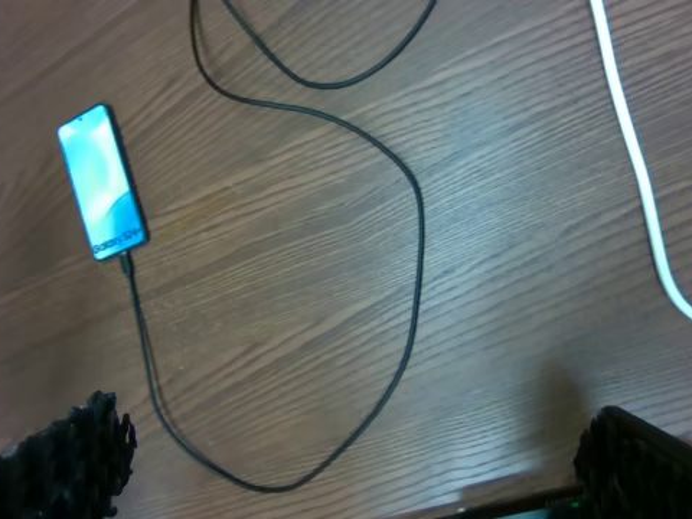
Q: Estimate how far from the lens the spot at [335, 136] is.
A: 16.9 inches
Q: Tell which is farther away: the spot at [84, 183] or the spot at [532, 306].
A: the spot at [84, 183]
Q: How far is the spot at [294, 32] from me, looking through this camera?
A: 17.2 inches
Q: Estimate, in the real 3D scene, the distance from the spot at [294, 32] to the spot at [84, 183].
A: 11.1 inches
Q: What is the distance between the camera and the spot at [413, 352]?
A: 16.3 inches
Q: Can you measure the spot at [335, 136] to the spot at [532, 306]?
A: 9.0 inches
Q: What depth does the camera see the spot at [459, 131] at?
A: 15.4 inches
